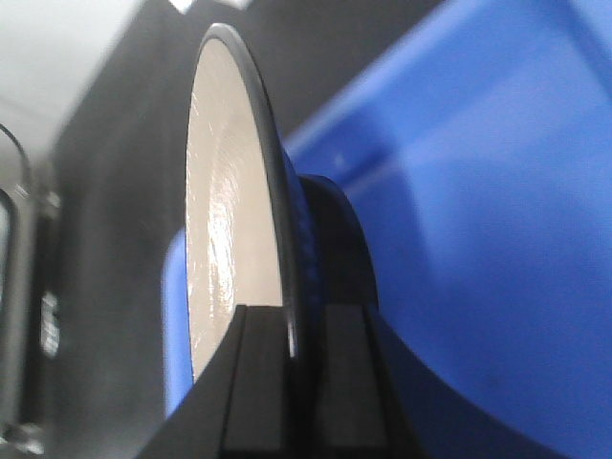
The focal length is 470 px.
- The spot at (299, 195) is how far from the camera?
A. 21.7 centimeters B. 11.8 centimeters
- B. 11.8 centimeters
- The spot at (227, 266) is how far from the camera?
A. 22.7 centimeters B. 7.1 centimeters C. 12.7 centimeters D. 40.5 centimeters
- A. 22.7 centimeters
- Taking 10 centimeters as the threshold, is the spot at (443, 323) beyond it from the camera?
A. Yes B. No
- A. Yes
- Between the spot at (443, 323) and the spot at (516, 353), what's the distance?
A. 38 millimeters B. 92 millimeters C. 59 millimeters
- A. 38 millimeters
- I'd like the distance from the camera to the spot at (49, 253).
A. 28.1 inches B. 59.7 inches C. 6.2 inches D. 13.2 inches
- A. 28.1 inches
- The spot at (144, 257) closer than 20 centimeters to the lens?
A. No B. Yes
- A. No
